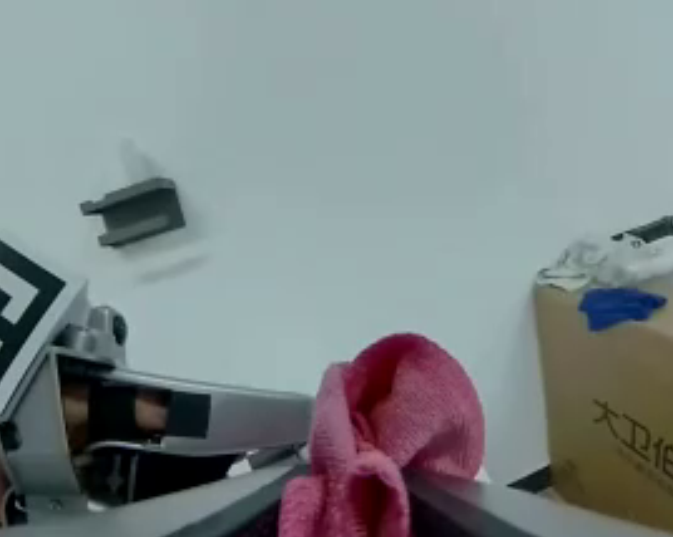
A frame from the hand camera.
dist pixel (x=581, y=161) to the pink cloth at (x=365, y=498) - 999 mm
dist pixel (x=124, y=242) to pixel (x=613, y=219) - 1153 mm
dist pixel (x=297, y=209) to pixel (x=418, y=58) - 413 mm
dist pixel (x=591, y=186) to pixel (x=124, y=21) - 1131 mm
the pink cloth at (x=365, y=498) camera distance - 92 mm
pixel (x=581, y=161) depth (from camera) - 823 mm
